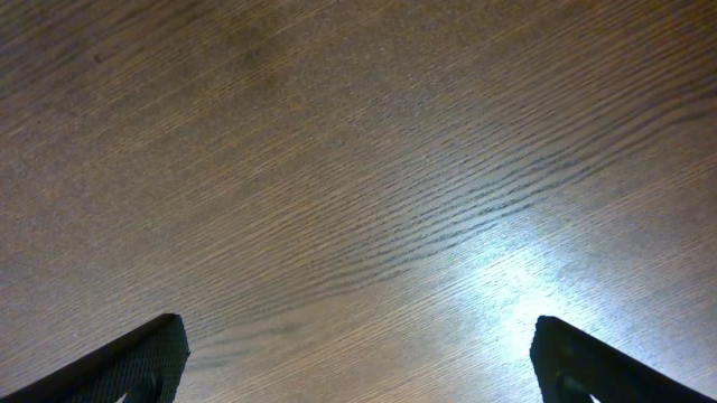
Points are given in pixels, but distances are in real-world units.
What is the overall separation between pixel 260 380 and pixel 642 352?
26.5cm

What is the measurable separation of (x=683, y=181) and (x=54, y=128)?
1.151ft

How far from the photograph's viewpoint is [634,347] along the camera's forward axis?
252 mm

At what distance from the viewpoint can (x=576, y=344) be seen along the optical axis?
0.08m

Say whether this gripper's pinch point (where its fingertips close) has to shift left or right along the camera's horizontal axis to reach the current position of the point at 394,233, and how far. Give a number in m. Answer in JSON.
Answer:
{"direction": "right", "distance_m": 0.023}

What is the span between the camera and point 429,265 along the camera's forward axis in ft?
0.72

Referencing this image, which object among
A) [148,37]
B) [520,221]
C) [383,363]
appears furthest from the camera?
[383,363]

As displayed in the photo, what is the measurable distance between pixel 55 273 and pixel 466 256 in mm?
236

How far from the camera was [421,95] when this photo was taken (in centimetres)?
18.9

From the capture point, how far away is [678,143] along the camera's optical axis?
0.21m

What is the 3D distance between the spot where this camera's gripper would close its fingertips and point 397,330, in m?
0.15

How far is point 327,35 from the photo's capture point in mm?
177

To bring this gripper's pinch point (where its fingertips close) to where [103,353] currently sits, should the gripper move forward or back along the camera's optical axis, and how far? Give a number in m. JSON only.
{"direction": "back", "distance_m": 0.025}

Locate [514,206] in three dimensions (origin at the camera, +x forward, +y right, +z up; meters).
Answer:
(0.212, 0.093, -0.004)

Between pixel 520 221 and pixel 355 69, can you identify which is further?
pixel 520 221

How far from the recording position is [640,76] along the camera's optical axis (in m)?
0.20

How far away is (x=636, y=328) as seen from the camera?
0.809 feet

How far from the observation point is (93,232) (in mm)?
196

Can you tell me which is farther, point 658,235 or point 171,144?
point 658,235

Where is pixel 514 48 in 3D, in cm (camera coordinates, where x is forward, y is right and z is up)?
(18.6, 8.2, 7.8)

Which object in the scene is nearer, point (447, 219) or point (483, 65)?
point (483, 65)

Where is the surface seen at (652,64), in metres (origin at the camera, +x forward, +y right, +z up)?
(0.195, 0.161, 0.073)

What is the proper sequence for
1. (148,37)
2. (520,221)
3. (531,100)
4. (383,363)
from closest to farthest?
(148,37), (531,100), (520,221), (383,363)

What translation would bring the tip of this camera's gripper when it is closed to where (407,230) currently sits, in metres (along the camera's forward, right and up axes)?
(0.116, 0.030, 0.018)

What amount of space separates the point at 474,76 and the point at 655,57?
101 mm

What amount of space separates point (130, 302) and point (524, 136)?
0.24 meters

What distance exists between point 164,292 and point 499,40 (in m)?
0.23
